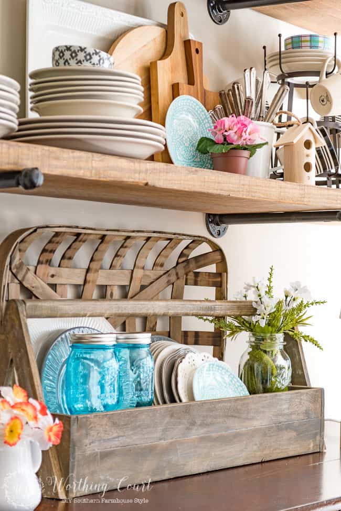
### Please report the distance between the lens and the blue mason jar located at [92, 373]. In m, please. A rough figure will do.
2.3 m

### Which of the wooden birdhouse and the spot at pixel [94, 347] is at the front, depth-wise?
The spot at pixel [94, 347]

### Is it the spot at pixel [155, 432] or the spot at pixel [147, 3] that's farther from the camera?
The spot at pixel [147, 3]

### Less than 6 m between the lens and the turquoise patterned plate located at [58, 369]?
Yes

### What is the depth value of the glass jar of flowers located at [268, 333]? In m, please. A rough figure will do.
2.6 m

### For the log: distance between the turquoise patterned plate located at [58, 369] and the wooden birdhouse located at [300, 153]? In m, please. A rough figure will do.
0.8 m

### What is the distance between the blue mason jar located at [92, 373] and the glass jar of flowers located at [268, 333], measured point to point? In m, please. A rough figure will do.
0.5 m

